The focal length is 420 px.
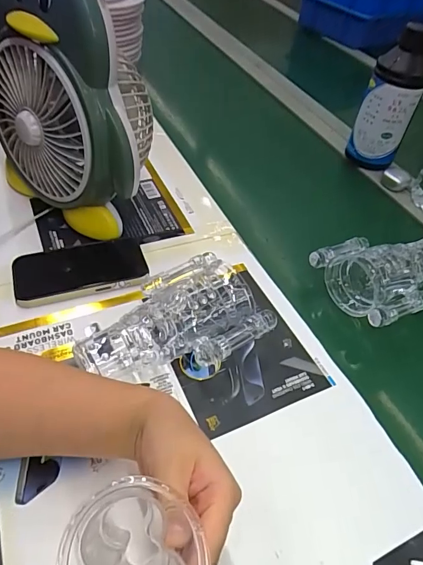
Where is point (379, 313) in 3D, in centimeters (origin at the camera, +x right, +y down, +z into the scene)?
(18.6, 3.5, 46.4)

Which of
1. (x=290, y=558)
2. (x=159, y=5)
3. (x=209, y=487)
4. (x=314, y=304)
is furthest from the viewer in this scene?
(x=159, y=5)

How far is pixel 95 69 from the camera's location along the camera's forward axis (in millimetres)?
528

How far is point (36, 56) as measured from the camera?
45.4cm

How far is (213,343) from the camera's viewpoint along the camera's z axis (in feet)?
1.358

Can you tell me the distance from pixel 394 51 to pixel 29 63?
0.512 m

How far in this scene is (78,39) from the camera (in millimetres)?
508

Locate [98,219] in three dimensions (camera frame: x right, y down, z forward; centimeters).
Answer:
(-14.7, -8.2, 54.5)

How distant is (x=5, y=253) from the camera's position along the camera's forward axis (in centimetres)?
52.8

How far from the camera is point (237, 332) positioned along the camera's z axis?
0.421m

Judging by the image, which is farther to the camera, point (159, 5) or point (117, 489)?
point (159, 5)

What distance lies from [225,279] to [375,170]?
1.494 ft

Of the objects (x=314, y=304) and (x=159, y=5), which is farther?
(x=159, y=5)

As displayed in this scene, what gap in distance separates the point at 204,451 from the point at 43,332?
0.255m

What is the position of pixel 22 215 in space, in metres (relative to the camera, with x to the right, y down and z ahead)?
(-0.258, -0.091, 0.571)

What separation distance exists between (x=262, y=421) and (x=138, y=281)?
21.4 centimetres

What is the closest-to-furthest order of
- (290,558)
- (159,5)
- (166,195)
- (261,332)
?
(290,558), (261,332), (166,195), (159,5)

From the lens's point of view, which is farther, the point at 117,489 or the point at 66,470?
the point at 66,470

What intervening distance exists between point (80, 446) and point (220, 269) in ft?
0.733

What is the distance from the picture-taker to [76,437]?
0.308 metres

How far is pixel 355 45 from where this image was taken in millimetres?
1212

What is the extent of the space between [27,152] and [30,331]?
235 mm

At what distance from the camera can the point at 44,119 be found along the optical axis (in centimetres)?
48.8
